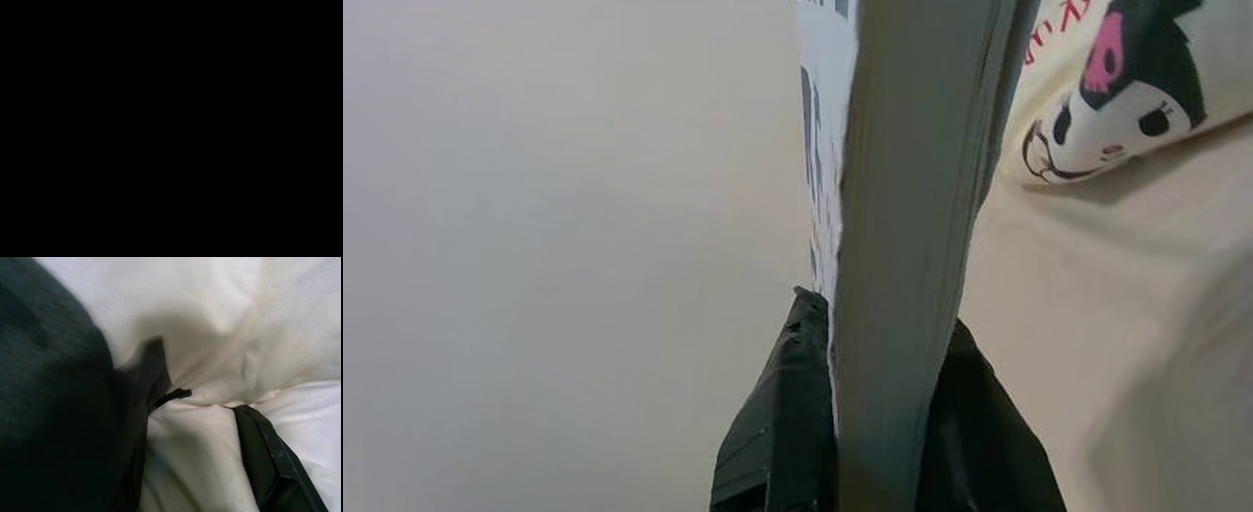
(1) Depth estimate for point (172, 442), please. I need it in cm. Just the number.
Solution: 8.8
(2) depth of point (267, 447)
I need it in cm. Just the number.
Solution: 6.9
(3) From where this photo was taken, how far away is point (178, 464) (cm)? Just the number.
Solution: 8.8
